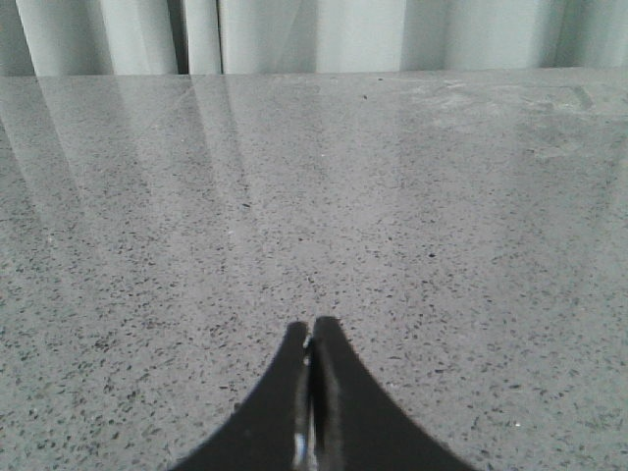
What depth does the camera see the curtain @ (295,33) at (inches)?
about 24.6 inches
What depth does the camera see the spot at (429,271) at (inches)?
about 10.1 inches
What depth does the camera see the spot at (521,288) at (inches)?
about 9.6 inches
What depth does the camera see the spot at (519,298) at (inches)?
about 9.3 inches
What depth does the camera see the spot at (113,141) at (inches)?
about 17.4 inches
What depth does the camera see the spot at (213,280) at (inches)?
about 10.1 inches
Depth estimate for the spot at (473,59), please. Measure in inches.
about 24.9 inches
Compute the depth of the spot at (115,122) in camera coordinates. Measure in inches.
about 19.3 inches
